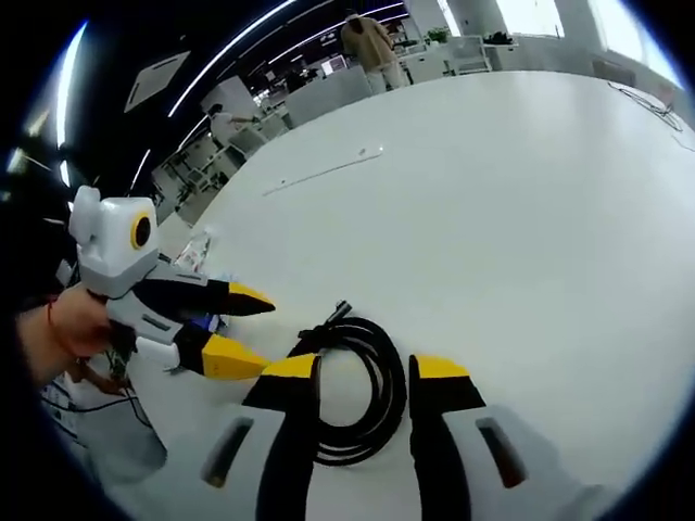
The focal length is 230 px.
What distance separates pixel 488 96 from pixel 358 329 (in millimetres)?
595

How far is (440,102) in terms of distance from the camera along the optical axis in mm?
455

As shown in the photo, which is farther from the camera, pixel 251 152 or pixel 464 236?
pixel 251 152

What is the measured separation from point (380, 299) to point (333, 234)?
11.7cm

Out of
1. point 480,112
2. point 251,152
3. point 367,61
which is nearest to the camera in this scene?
point 480,112

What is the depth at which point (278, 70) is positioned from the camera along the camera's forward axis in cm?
247.2

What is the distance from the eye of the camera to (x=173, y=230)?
1.625 meters

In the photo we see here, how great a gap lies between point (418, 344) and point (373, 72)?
257.9 cm

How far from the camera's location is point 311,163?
1.606ft

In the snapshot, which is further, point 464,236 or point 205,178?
point 205,178

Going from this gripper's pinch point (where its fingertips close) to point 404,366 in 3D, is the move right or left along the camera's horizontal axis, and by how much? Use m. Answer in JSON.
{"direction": "right", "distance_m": 0.022}

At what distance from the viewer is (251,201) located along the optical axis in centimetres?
51.6

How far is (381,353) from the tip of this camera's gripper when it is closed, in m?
0.026

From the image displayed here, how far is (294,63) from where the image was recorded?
250.6 cm

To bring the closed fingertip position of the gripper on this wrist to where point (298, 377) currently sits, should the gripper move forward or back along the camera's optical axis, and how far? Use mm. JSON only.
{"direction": "back", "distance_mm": 43}

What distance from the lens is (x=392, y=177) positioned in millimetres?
310

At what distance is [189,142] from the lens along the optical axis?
12.365 ft

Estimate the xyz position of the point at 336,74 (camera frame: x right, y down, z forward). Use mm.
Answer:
(-111, -861, 848)

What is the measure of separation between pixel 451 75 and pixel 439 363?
321.8cm

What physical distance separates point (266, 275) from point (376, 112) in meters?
0.549

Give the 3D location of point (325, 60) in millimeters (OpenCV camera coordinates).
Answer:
(-482, -2743, 2358)

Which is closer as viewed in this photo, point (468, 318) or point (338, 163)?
point (468, 318)

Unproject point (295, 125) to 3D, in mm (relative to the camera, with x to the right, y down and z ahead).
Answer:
(-325, -658, 1013)

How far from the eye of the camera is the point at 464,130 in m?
0.324

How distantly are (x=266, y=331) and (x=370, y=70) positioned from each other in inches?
100.78

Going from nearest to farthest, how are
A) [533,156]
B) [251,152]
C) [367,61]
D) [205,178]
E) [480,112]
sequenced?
[533,156], [480,112], [367,61], [251,152], [205,178]

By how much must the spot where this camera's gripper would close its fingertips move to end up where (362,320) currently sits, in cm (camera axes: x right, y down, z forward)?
(-0.9, -0.4, 4.2)
